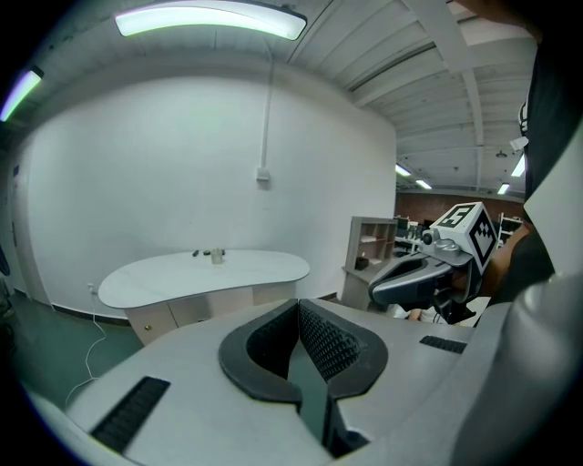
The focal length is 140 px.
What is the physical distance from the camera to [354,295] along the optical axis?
151.7 cm

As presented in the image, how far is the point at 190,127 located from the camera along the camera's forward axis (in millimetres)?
720

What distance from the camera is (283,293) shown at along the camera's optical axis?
2.670 feet

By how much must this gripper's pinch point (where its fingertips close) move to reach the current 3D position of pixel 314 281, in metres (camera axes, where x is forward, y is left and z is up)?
(1.365, -0.228, -0.493)

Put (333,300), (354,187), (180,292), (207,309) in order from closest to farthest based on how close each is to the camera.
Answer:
1. (180,292)
2. (207,309)
3. (354,187)
4. (333,300)

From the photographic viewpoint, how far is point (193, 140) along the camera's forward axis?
0.757m

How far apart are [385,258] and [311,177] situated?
1.708m

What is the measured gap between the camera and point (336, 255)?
1.529m

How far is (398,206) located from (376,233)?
16.887 ft

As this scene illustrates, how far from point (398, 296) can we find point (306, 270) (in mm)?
662

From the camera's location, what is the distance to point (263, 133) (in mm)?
941

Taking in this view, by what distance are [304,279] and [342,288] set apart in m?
0.671

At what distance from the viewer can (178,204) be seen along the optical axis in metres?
0.811

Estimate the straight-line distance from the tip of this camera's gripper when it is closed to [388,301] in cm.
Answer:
12.3

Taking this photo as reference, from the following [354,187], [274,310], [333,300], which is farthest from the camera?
[333,300]

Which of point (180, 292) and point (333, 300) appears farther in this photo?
point (333, 300)

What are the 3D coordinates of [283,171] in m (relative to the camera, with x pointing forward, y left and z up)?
(1.082, 0.081, 0.509)

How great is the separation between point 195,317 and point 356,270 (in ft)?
5.222

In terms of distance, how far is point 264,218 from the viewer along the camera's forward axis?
110.2 centimetres

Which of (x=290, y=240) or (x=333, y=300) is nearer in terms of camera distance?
(x=290, y=240)

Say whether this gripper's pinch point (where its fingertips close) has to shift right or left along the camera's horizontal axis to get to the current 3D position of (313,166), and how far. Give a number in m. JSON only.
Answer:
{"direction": "right", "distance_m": 0.177}

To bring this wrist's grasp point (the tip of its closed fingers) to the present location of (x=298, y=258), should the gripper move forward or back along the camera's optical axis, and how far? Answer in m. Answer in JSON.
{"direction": "forward", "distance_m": 0.865}

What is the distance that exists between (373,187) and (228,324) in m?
1.966

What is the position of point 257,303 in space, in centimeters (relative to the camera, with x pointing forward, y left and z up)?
(82.8, 23.7, -46.5)

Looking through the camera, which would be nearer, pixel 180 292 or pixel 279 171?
pixel 180 292

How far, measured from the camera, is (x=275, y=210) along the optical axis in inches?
44.32

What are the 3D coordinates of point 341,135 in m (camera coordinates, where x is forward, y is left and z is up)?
(1.226, -0.500, 1.029)
